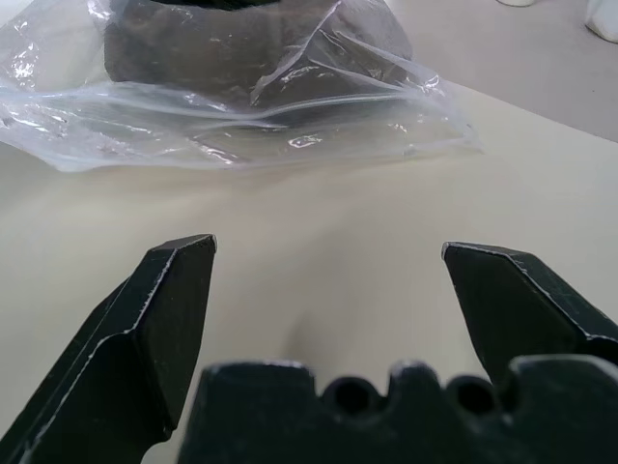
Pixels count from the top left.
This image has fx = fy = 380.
Point (523, 267) has a depth from the camera of 7.1 cm.
In camera coordinates, point (352, 166) has a depth of 19.5 cm.
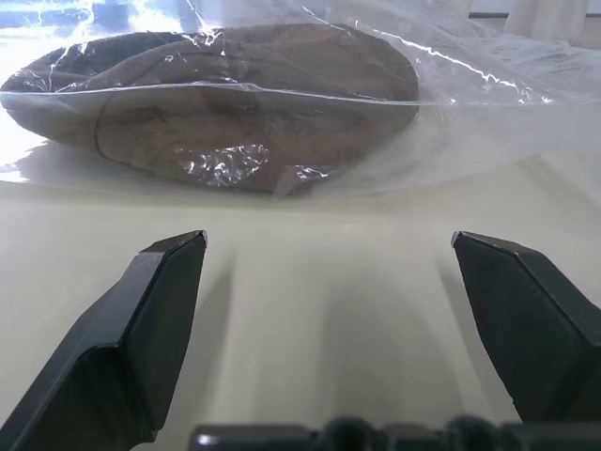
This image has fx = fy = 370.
The cap seen at (235, 112) has a depth from the camera of 13.3 cm.
In camera coordinates, point (155, 291) has a depth of 6.8 cm.
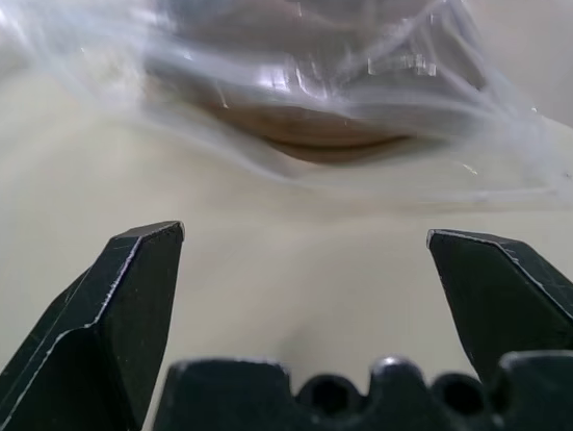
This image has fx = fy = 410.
Point (288, 172) has a depth from the camera of 19.6 cm.
In camera coordinates, point (129, 360) has a depth of 6.3 cm.
